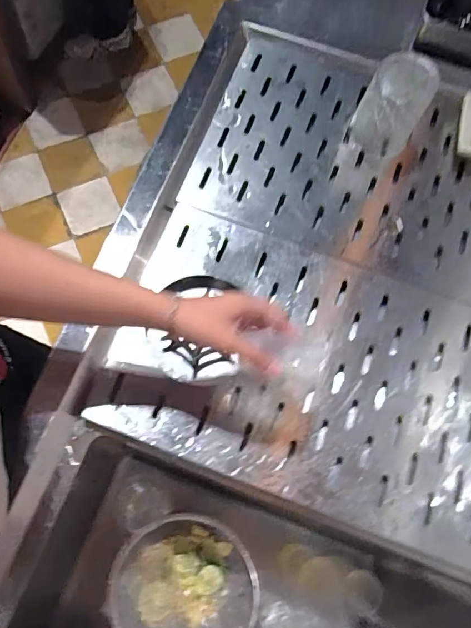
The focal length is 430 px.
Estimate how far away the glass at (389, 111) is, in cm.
58.2
